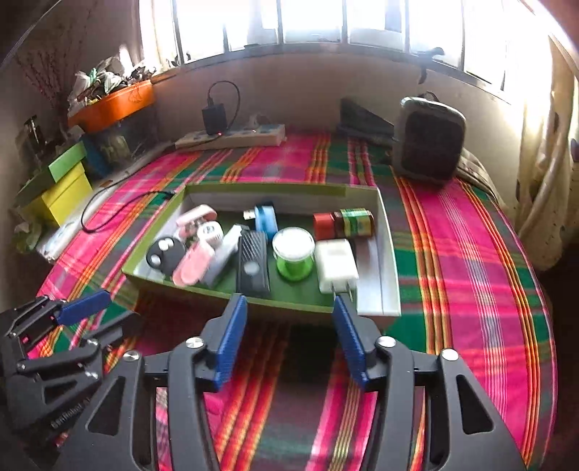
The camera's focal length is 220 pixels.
Compare the depth of the spot at pixel (286, 414) and the spot at pixel (325, 116). Which is farther? Tell me briefly.
The more distant is the spot at pixel (325, 116).
Compare the depth of the spot at pixel (449, 175) and the spot at pixel (119, 106). Which is farther? Tell me briefly.
The more distant is the spot at pixel (119, 106).
Compare the depth of the spot at pixel (372, 327) and the spot at pixel (398, 76). Which is farther? Tell me briefly.
The more distant is the spot at pixel (398, 76).
Can you tell how far the spot at pixel (243, 145) is from the camera? Tell me briefly.
Somewhere near 17 inches.
What's the as-the-crow-flies distance from the spot at pixel (286, 414) to the spot at pixel (372, 327)? Tell me briefly.
About 4 inches apart.
